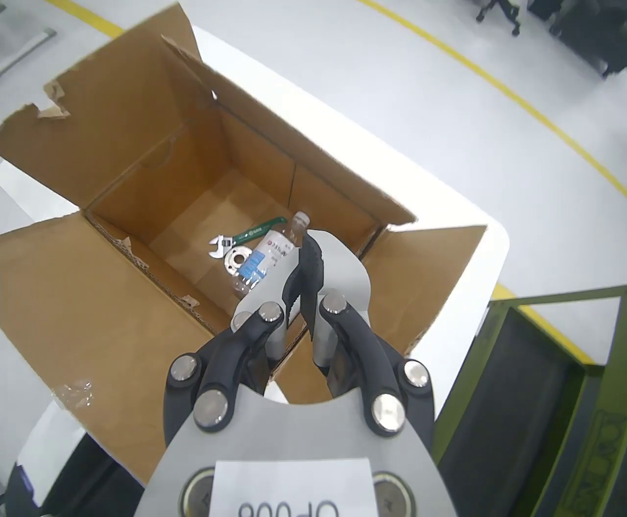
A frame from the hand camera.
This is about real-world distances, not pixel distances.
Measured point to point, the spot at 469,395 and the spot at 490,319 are 9.3 inches apart.
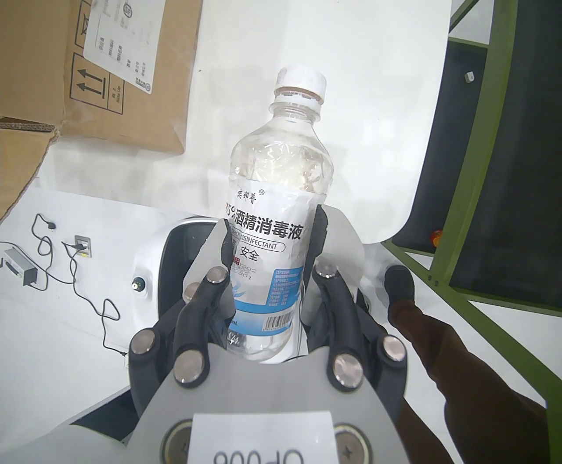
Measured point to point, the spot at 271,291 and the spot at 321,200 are 2.4 inches apart.
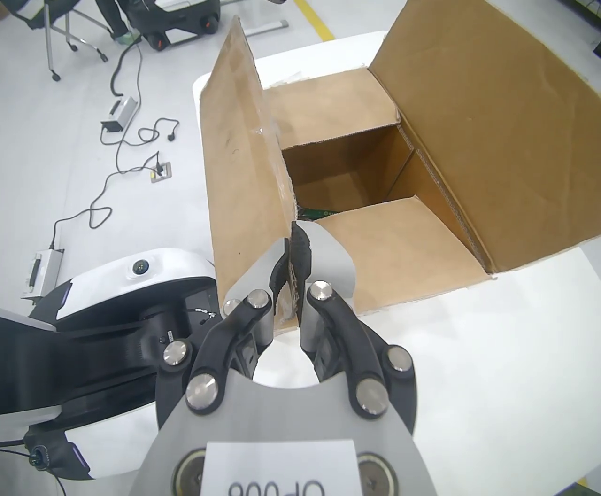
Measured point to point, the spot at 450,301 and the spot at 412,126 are 10.0 inches apart.
